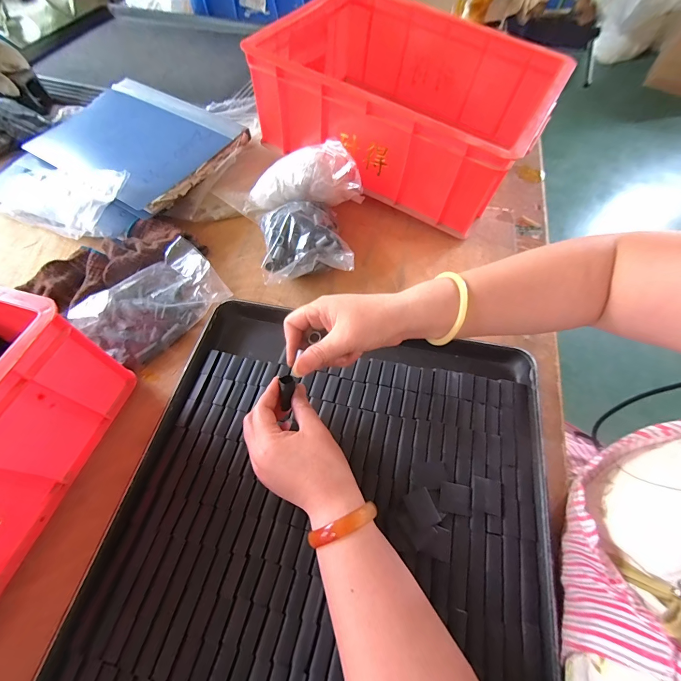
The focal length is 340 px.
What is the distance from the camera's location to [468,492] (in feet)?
1.10

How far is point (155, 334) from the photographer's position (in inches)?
16.97

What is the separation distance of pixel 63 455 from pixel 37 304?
154 mm

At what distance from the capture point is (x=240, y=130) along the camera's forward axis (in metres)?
0.57

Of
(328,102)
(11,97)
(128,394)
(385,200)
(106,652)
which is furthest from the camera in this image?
(11,97)

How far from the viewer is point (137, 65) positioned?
0.81m

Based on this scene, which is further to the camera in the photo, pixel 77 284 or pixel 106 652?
pixel 77 284

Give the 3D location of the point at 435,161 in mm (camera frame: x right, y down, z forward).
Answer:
(124, -235, 451)

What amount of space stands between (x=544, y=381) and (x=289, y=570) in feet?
1.17

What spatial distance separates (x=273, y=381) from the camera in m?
0.34

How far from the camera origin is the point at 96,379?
1.175ft

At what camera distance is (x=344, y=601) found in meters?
0.25

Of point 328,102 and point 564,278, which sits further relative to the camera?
point 328,102

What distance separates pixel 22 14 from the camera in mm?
1792

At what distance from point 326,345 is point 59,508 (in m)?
0.33

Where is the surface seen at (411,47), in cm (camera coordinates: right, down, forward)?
(12.5, -51.2, 60.2)

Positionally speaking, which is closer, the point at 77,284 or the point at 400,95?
the point at 77,284

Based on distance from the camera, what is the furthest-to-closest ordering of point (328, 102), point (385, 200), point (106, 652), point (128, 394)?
1. point (385, 200)
2. point (328, 102)
3. point (128, 394)
4. point (106, 652)

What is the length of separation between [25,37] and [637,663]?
3047 millimetres

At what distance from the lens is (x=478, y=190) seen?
457mm

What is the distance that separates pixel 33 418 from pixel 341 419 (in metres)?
0.28

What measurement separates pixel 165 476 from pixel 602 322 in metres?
0.46

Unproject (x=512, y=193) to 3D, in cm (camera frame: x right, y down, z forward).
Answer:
(30.2, -25.7, 60.4)
